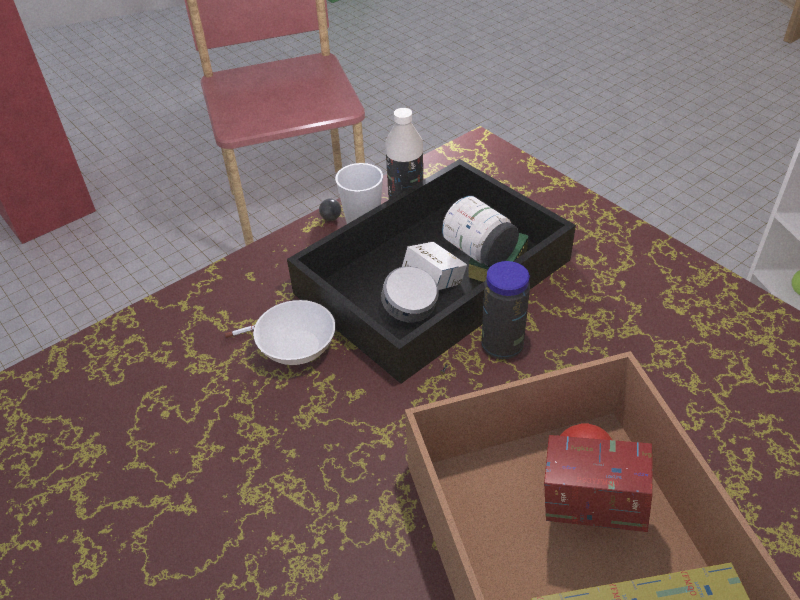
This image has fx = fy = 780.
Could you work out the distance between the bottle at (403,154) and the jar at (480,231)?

approx 0.22 metres

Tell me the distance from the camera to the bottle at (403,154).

Depth: 1.32 metres.

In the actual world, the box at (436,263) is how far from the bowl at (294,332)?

Best guess: 0.24 metres.

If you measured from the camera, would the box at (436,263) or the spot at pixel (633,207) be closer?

It looks like the box at (436,263) is nearer.

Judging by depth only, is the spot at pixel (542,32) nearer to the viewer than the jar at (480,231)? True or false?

False.

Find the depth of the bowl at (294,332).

The bowl at (294,332) sits about 1.20 metres away.

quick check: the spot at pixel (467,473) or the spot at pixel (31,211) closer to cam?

Closer: the spot at pixel (467,473)

